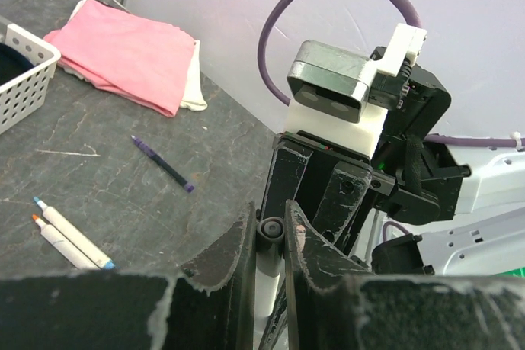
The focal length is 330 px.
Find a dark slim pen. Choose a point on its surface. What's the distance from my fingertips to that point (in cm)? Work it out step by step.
Where the fingertips would meet: at (271, 209), depth ≈ 14.9 cm
Dark slim pen: at (188, 187), depth ≈ 47.2 cm
Ahead = object depth - fingertip depth = 47.2 - 14.9 = 32.3 cm
Right of the fingertips ≈ -12.3 cm
Down from the fingertips ≈ 1.0 cm
Total distance = √(ahead² + right² + down²) = √(32.3² + (-12.3)² + 1.0²) = 34.6 cm
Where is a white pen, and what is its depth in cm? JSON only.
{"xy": [51, 214], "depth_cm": 34.0}
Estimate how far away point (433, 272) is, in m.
0.38
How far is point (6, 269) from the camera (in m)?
0.30
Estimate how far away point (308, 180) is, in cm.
20.5
